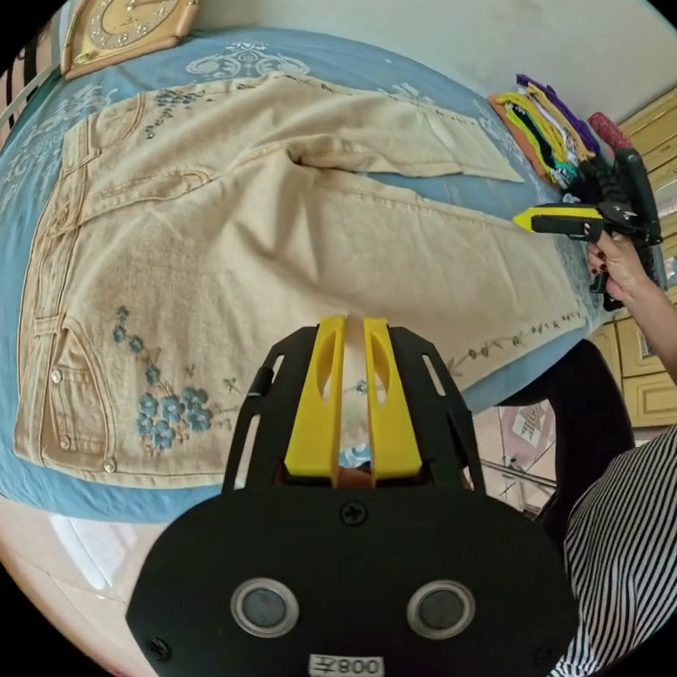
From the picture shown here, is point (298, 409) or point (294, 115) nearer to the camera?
point (298, 409)

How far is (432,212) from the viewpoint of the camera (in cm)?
30.7

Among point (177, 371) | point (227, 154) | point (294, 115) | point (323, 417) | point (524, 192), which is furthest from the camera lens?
point (524, 192)

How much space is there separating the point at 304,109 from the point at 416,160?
0.20 m

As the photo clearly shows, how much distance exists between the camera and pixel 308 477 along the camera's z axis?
2.48 inches

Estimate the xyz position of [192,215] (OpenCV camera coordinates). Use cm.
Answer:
(-13.7, -11.2, 18.9)

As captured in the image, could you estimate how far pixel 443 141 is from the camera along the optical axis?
1.233ft

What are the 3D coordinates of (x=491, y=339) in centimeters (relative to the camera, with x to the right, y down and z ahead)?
(20.3, 0.3, 28.7)

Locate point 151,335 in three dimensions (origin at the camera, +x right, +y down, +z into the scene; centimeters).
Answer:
(-15.5, -0.1, 16.9)

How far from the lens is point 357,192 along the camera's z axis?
0.27 metres

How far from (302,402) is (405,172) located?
1.210 ft

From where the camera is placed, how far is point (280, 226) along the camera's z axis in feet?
0.70

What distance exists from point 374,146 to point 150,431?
44.7 centimetres

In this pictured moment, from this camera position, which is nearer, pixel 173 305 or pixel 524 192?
pixel 173 305

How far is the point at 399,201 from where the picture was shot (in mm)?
291

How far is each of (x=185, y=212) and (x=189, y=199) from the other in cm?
1.7

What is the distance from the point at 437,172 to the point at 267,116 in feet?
0.94

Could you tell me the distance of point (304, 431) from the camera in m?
0.07

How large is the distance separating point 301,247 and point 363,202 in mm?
113

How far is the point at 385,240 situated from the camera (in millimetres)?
270

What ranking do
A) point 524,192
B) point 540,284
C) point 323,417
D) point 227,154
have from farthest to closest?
point 524,192 > point 540,284 > point 227,154 > point 323,417

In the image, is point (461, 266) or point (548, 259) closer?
point (461, 266)

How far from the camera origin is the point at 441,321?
0.882 feet
